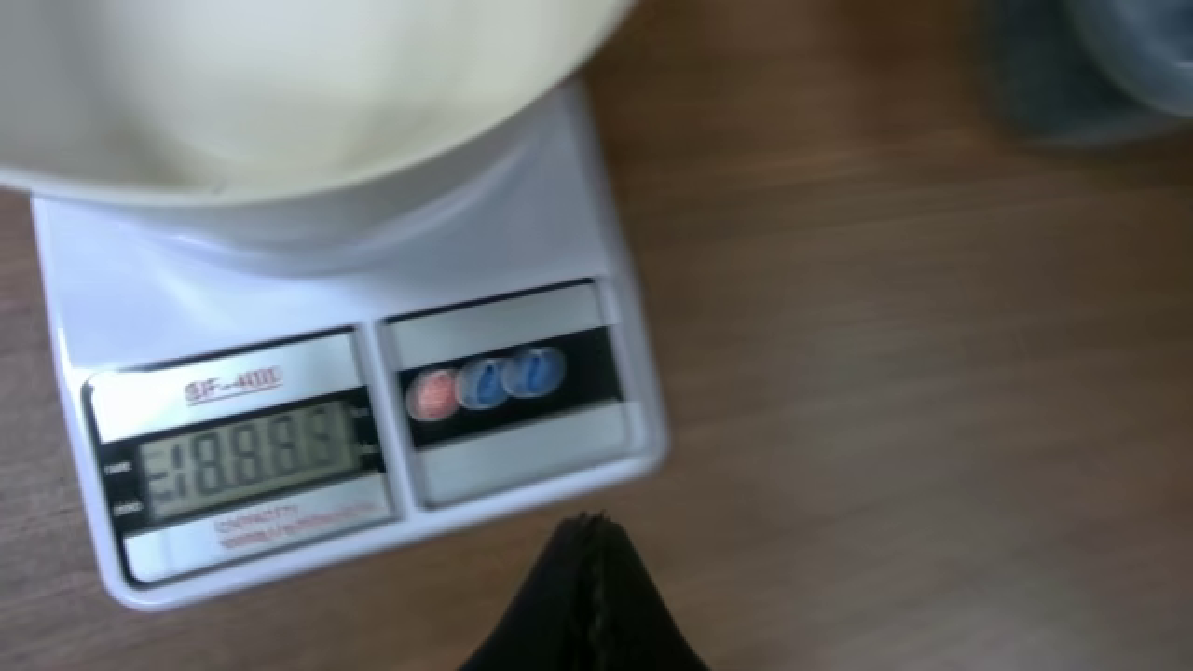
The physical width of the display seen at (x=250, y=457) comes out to 1.9 cm.
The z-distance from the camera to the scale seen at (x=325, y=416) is 16.2 cm.
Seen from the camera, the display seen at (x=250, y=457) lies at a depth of 15.7 cm.
